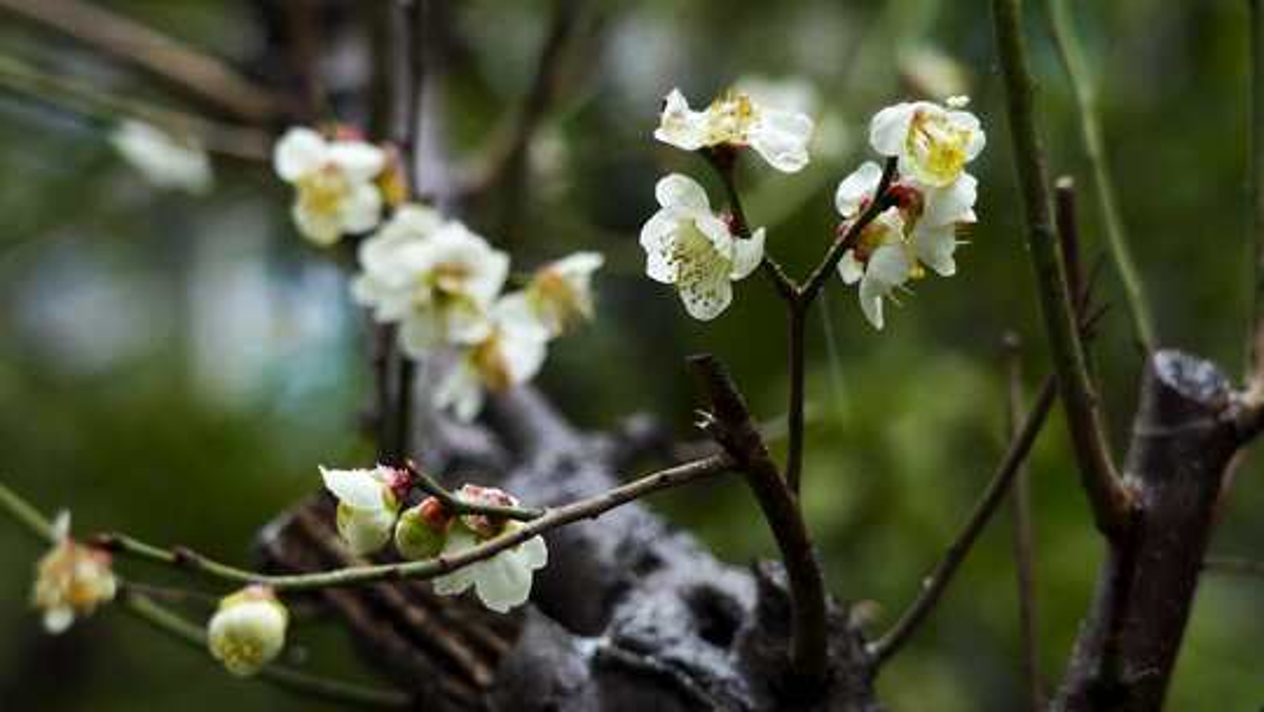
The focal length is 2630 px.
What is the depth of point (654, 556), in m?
0.65
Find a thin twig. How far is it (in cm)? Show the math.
Pixel: (422, 567)
Edges: (1, 504), (731, 462)
Span in pixels = √((731 - 1)² + (504 - 462)²) = 731 px
Physical span ≈ 13.3 cm
Distance = focal length · physical span / span in pixels = 2630 · 13.3 / 731 = 47.9 cm
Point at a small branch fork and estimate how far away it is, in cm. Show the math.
Pixel: (797, 289)
Edges: (731, 148), (797, 495)
Span in pixels = √((797 - 731)² + (495 - 148)²) = 353 px
Physical span ≈ 6.7 cm
Distance = focal length · physical span / span in pixels = 2630 · 6.7 / 353 = 49.9 cm
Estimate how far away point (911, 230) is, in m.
0.52
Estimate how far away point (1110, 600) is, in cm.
54.1
